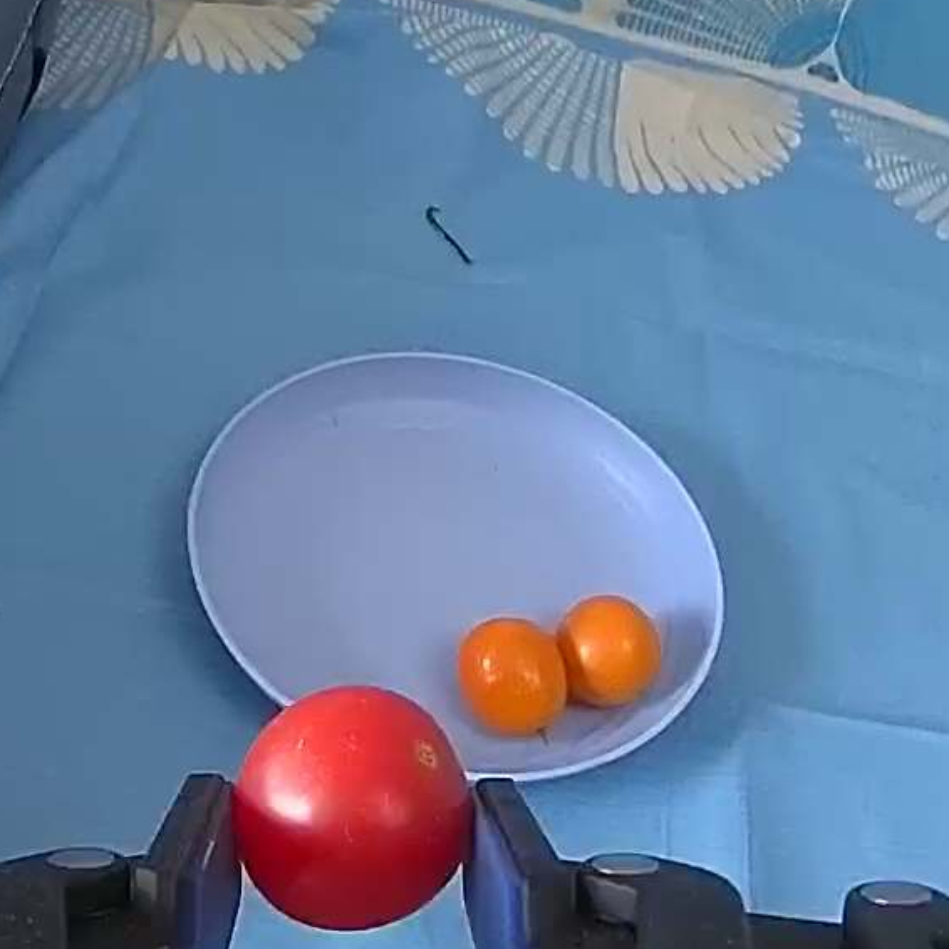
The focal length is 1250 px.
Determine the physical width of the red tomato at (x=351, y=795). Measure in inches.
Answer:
1.0 inches
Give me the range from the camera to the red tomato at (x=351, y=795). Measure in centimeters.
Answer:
13.3 centimeters
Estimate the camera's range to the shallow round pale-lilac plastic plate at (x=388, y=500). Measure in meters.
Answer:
0.474 meters
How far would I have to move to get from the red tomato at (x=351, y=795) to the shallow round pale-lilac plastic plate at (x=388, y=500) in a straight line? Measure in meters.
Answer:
0.343 meters
